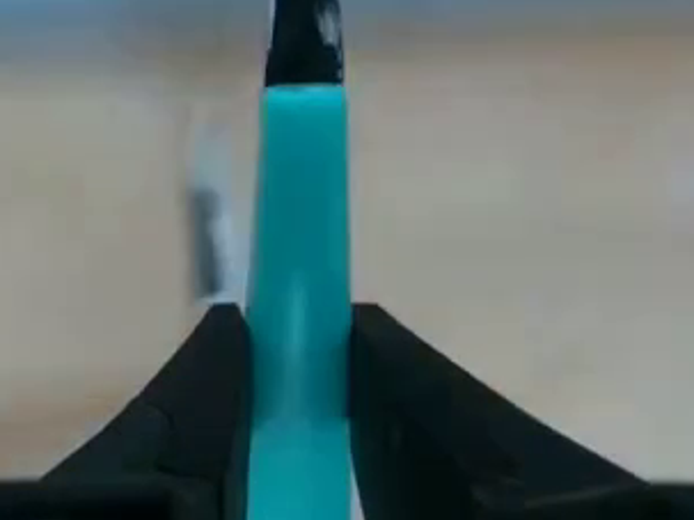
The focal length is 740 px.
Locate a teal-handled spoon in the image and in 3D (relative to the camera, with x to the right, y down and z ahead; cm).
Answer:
(301, 138), at (-0.6, -1.6, 9.7)

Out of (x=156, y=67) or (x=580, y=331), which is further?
(x=580, y=331)

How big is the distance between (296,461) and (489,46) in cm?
15.6

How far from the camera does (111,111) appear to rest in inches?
7.64

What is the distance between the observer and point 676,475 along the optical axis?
0.871 feet

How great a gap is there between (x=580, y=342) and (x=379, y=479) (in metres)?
0.172

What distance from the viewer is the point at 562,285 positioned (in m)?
0.239

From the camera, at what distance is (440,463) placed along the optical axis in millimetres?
70

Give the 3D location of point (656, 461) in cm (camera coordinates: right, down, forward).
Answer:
(9.9, 6.5, 26.2)

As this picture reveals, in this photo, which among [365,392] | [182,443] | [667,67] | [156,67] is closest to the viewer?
[182,443]

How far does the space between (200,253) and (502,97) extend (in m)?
0.098

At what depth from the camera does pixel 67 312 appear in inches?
7.98

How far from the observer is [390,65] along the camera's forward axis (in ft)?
0.690

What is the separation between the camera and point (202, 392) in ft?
0.250

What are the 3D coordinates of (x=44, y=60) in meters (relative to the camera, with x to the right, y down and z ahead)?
(-0.081, -0.053, 0.187)

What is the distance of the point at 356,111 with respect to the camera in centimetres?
21.1

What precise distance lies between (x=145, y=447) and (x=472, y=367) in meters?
0.183

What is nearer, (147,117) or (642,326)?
(147,117)
